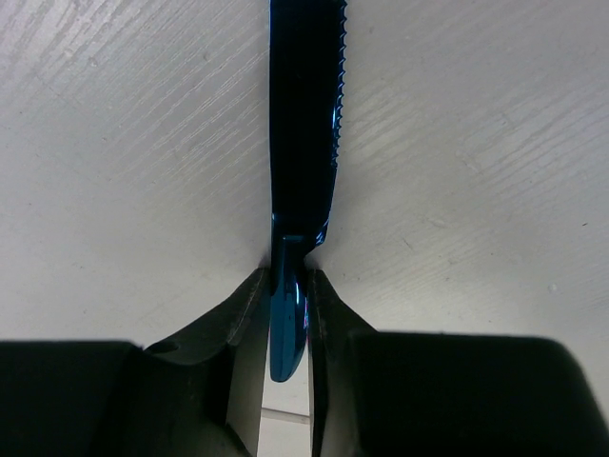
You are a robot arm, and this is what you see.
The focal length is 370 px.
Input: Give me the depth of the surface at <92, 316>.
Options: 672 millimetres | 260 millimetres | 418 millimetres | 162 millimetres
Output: 162 millimetres
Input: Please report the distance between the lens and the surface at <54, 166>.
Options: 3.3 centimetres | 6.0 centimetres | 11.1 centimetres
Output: 11.1 centimetres
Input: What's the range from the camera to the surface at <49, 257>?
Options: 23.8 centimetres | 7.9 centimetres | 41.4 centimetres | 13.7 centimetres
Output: 13.7 centimetres
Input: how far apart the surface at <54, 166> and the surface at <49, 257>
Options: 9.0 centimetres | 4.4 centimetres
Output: 4.4 centimetres
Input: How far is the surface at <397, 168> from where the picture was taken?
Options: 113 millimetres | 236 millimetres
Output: 113 millimetres
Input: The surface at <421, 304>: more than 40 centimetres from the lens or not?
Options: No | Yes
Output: No
